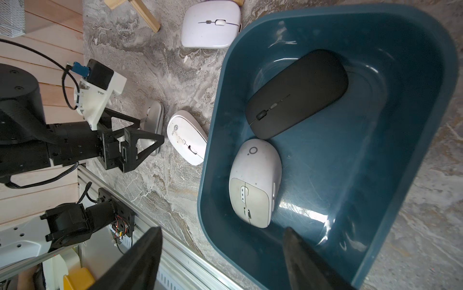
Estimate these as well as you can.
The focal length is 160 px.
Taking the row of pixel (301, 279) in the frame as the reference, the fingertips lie above it.
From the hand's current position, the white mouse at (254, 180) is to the right.
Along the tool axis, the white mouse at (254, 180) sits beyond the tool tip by 4 inches.
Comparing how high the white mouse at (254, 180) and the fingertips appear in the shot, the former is higher.
